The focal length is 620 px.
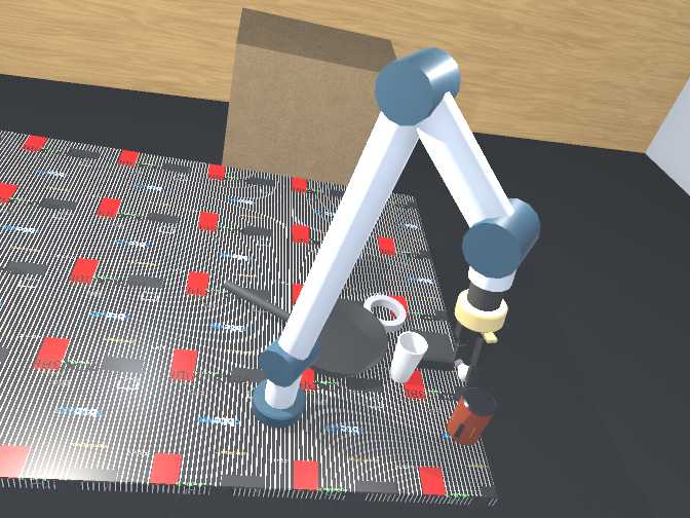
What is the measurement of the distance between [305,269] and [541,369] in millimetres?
1550

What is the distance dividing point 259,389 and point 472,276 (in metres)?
0.59

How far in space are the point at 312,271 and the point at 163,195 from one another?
0.89 m

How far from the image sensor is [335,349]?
1440 mm

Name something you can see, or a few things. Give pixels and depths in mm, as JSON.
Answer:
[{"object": "box", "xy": [436, 352], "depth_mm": 1470}, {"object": "pan", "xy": [340, 338], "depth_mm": 1472}, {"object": "can", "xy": [471, 416], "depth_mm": 1255}]

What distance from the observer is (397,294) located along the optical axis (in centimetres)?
165.2

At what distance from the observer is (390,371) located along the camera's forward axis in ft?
4.64

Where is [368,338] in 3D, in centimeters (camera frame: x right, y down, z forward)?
(5.6, 19.3, 149.2)

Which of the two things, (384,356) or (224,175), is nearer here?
(384,356)

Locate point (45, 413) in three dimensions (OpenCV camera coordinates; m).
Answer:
(-0.552, 0.286, 1.163)

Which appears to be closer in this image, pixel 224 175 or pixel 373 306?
pixel 373 306

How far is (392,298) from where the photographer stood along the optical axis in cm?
159.6

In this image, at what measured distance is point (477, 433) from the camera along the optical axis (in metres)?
1.29

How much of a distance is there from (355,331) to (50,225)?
2.623 feet

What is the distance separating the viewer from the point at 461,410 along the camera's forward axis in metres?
1.27

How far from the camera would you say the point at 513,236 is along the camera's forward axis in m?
0.78

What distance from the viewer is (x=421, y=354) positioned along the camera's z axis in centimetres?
134.2

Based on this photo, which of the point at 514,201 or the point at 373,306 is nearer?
the point at 514,201
